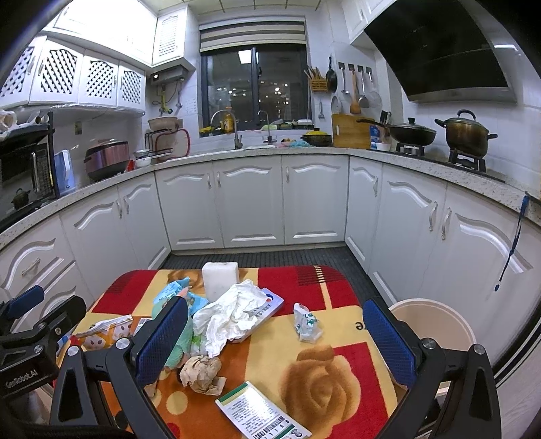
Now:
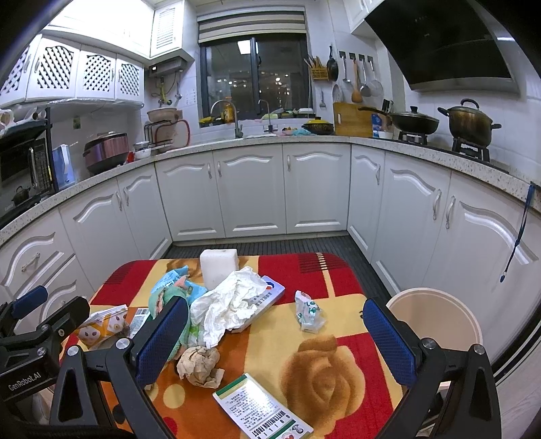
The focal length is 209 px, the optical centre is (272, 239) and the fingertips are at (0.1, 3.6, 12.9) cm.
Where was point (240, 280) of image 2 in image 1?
[241, 293]
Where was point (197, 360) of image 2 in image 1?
[200, 368]
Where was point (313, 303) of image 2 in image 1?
[311, 315]
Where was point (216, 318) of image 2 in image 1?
[218, 329]
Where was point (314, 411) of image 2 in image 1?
[311, 416]
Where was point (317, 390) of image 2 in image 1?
[314, 397]
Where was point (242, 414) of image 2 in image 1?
[244, 419]
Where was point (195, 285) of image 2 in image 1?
[197, 297]
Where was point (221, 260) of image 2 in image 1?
[222, 273]
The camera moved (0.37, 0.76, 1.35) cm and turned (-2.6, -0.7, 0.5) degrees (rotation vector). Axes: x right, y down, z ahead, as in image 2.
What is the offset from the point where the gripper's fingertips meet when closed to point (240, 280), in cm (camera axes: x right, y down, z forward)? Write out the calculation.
Same point in image 1: (241, 293)
Lens distortion: small
Corrected for the turn = (241, 293) rotated by (2.6, 0.7, -0.5) degrees = (244, 283)
Shift in x = 244 − 240 = 4 px, too small to triangulate
Depth ≈ 29.6 cm
Right of the camera = (x − centre x) × depth / focal length = (240 − 272) × 29.6 / 209 = -4.5 cm
Down from the camera = (y − centre y) × depth / focal length = (280 − 239) × 29.6 / 209 = 5.8 cm
Offset = (right, down, depth) − fingertips = (-4.5, 5.8, 29.6) − (0.1, 3.6, 12.9) = (-4.6, 2.2, 16.7) cm
If I closed now, would that point be between the fingertips? no
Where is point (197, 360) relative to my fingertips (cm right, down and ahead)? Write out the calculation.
Same point in image 1: (200, 368)
Lens distortion: too large to triangulate
Depth ≈ 20.1 cm
Right of the camera ≈ -8.7 cm
Down from the camera ≈ 14.0 cm
Offset = (right, down, depth) − fingertips = (-8.7, 14.0, 20.1) − (0.1, 3.6, 12.9) = (-8.8, 10.4, 7.2) cm
If I closed now, would that point be between the fingertips? no
